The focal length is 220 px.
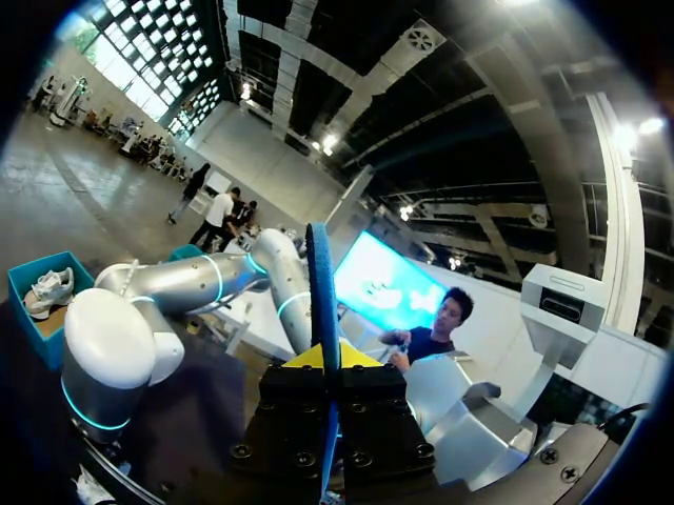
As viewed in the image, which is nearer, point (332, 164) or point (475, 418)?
point (475, 418)

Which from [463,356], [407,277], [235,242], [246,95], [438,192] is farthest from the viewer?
[246,95]

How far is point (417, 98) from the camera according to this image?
3267 mm

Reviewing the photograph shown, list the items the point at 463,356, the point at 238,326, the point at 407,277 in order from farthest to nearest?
the point at 407,277 → the point at 238,326 → the point at 463,356

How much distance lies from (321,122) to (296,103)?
99.7cm

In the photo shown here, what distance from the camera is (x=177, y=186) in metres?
6.15

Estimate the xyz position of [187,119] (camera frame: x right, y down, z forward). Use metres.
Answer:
(-5.692, -5.363, 5.957)

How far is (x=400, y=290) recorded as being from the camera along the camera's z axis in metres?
1.93

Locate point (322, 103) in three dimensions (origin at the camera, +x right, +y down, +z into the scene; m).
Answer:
(-0.328, -4.091, 4.880)

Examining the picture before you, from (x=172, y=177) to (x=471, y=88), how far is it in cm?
929.6

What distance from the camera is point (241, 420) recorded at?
607 mm

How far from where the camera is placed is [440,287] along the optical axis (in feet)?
6.24

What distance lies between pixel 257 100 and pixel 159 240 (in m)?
6.18

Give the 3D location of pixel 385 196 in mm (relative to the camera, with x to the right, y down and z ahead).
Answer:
(1727, -2101, 7260)

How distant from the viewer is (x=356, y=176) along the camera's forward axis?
7253mm

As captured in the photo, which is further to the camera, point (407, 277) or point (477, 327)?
point (477, 327)

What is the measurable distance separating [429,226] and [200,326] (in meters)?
7.12

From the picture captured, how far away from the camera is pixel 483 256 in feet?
19.39

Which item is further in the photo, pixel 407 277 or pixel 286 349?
pixel 286 349

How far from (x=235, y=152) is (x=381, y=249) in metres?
7.43

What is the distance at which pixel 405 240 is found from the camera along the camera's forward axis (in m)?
7.79

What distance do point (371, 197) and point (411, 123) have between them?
3733 millimetres

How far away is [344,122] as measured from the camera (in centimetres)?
494.9
